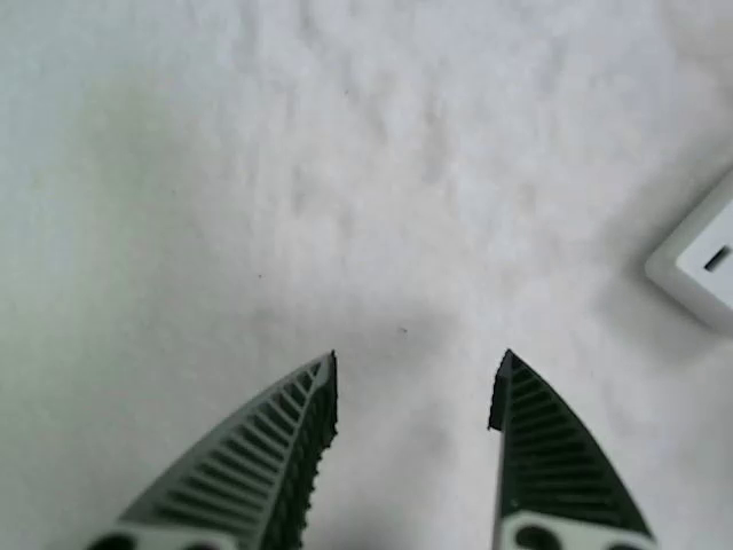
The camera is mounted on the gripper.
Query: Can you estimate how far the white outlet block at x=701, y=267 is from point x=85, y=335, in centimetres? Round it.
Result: 16 cm
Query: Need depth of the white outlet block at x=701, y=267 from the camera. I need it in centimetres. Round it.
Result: 12 cm
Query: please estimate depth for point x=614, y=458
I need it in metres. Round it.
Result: 0.13 m
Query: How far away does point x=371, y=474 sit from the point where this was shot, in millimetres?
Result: 139 mm
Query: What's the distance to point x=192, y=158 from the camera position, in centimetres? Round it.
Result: 15 cm
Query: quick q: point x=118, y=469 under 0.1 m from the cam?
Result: no
